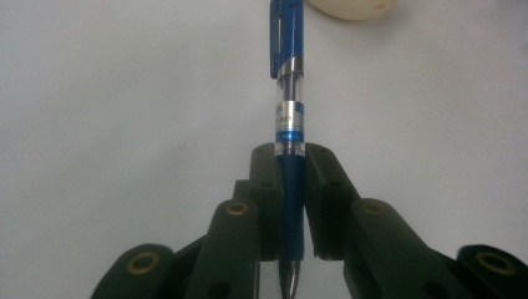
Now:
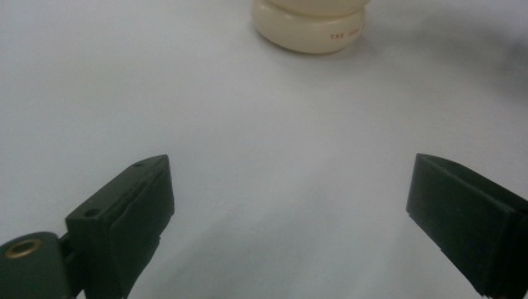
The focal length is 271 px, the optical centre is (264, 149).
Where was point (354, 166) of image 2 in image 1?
[391, 137]
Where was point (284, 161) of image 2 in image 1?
[338, 134]
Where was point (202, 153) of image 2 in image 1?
[272, 128]
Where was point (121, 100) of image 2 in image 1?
[187, 73]
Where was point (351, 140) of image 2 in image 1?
[388, 113]
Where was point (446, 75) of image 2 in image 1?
[463, 45]
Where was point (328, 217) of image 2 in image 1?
[375, 180]
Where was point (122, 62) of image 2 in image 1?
[174, 28]
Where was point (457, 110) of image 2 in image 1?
[470, 83]
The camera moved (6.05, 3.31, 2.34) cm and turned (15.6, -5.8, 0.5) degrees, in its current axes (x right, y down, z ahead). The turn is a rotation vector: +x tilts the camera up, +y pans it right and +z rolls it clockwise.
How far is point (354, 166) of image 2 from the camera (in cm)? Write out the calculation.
Match in image 1: (391, 137)
Lens distortion: small
Without the rotation = (391, 137) rotated by (-15.6, 5.8, -0.5) degrees = (430, 212)
Parallax in x = 430 - 354 = 76 px
Pixels from centre = 430 - 264 = 166 px
Depth = (focal length · move right - pixels from centre · move ahead) / parallax = (271 · 6.05 - 166 · 2.34) / 76 = (1639.55 - 388.44) / 76 = 1251.11 / 76 = 16.5 cm
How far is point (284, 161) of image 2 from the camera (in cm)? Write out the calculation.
Match in image 1: (338, 134)
Lens distortion: small
Without the rotation = (338, 134) rotated by (-15.6, 5.8, -0.5) degrees = (371, 209)
Parallax in x = 371 - 284 = 87 px
Pixels from centre = 371 - 264 = 107 px
Depth = (focal length · move right - pixels from centre · move ahead) / parallax = (271 · 6.05 - 107 · 2.34) / 87 = (1639.55 - 250.38) / 87 = 1389.17 / 87 = 16.0 cm
